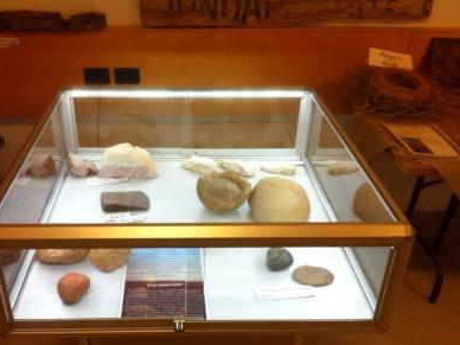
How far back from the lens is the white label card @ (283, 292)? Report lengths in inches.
Somewhere near 72.1in.

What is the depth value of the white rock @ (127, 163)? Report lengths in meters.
Its depth is about 2.183m.

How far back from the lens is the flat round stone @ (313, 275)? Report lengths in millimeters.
About 1860mm from the camera.

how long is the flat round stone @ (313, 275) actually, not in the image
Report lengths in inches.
I'd guess 3.8in.

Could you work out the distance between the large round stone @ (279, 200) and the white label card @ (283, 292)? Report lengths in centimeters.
About 22.0cm.

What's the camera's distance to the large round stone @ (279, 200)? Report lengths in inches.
That's 74.9in.

